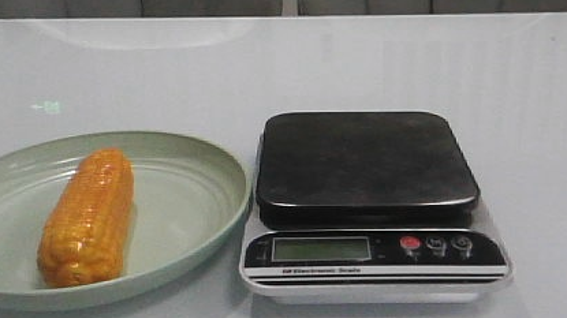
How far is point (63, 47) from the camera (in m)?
0.840
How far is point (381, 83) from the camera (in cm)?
71.0
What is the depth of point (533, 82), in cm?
70.4
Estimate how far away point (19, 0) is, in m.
1.106
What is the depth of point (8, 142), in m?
0.575
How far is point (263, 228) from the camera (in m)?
0.400
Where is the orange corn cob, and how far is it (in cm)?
(86, 232), 35.1 cm
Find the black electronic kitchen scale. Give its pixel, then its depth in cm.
(364, 206), 39.4 cm
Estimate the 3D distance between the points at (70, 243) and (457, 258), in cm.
20.6
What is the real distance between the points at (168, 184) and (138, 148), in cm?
4.4
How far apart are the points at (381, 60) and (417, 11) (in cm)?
47.0
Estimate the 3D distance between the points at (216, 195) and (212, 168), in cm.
2.7
